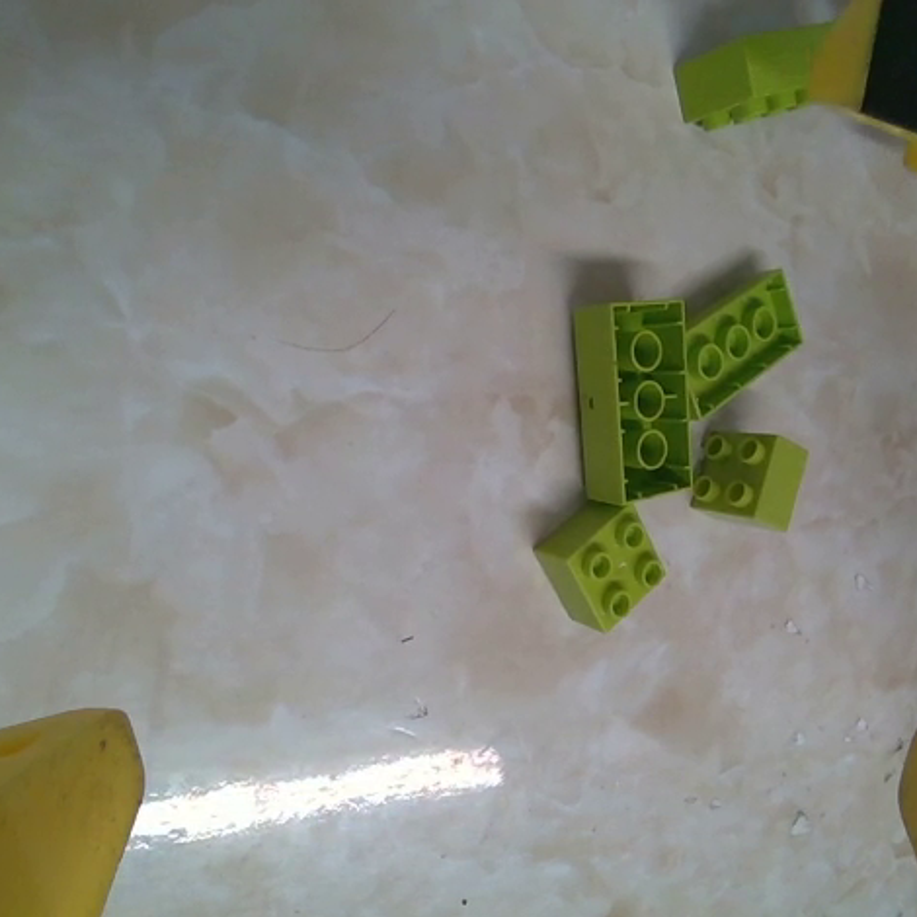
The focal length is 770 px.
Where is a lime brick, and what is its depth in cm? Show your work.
Pixel: (599, 560)
Edges: (568, 520), (635, 603)
Apparent size = sqrt((635 - 568)^2 + (603 - 520)^2) = 107 px
True size: about 3.5 cm
Distance = focal length * true size / apparent size = 770 * 3.5 / 107 = 25.2 cm
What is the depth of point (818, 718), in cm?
35.4
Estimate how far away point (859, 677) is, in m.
0.369
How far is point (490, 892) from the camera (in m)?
0.260
